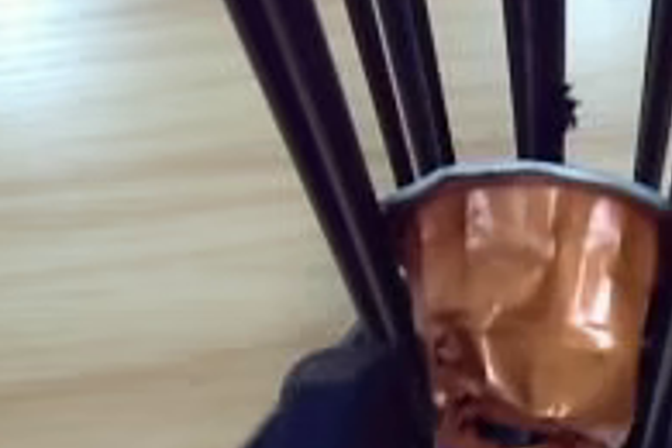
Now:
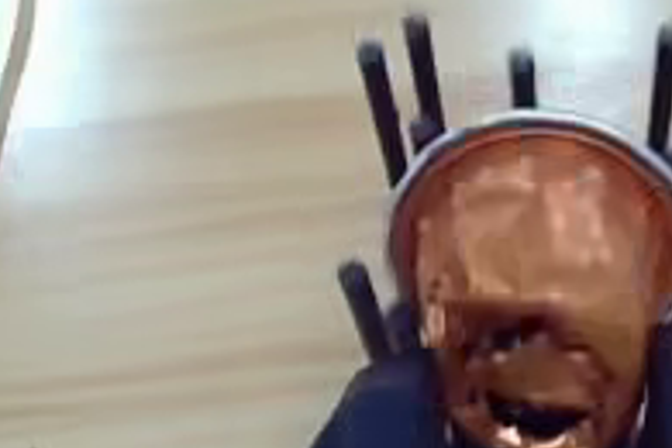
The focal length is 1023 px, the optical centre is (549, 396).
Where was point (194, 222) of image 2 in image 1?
[107, 5]
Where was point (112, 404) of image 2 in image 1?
out of view
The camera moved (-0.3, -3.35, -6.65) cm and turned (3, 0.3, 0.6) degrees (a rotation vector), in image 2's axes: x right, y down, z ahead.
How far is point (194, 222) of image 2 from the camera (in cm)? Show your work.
Same point in image 1: (107, 5)
Lens distortion: small
Without the rotation = (107, 5) rotated by (-3, -0.3, -0.6) degrees = (105, 69)
Shift in y = 69 - 222 = -153 px
Pixels from centre = 69 - 396 = -327 px
Depth = (focal length × move down - pixels from centre × move ahead) / shift = (1023 × (-3.35) - (-327) × (-6.65)) / (-153) = (-3427.05 - 2174.55) / (-153) = -5601.6 / (-153) = 36.6 cm
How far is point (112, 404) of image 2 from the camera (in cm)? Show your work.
Same point in image 1: out of view, so can't triangulate
Depth ≈ 33.6 cm
